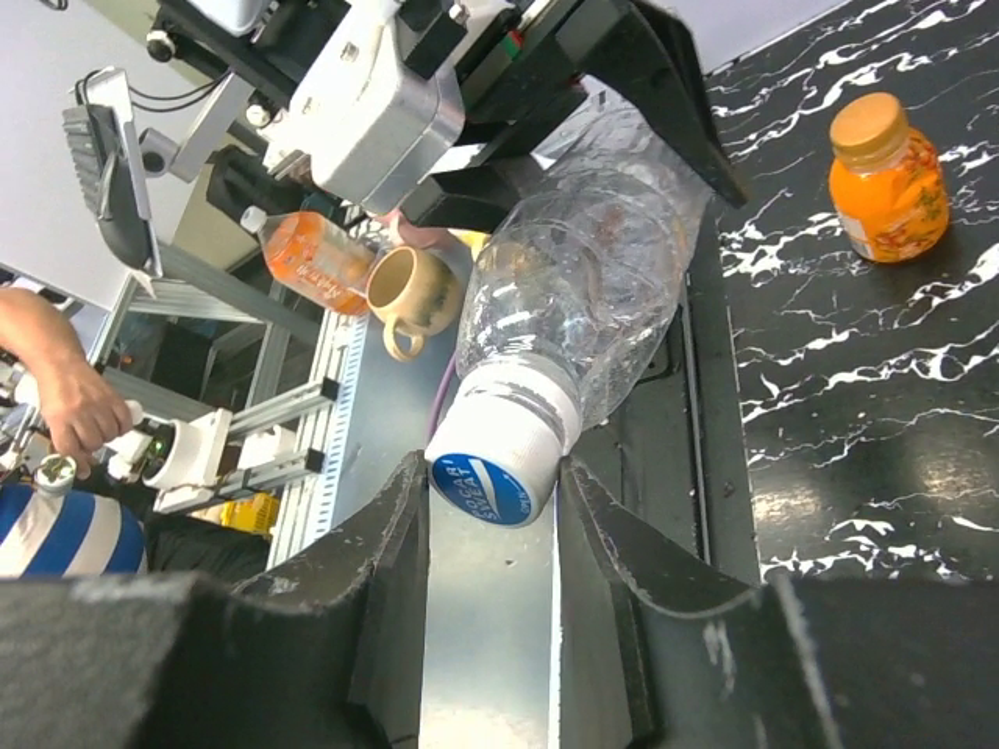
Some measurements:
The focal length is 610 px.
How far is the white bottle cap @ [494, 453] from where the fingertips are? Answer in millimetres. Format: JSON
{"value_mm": 22}
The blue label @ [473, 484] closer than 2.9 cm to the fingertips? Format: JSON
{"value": true}
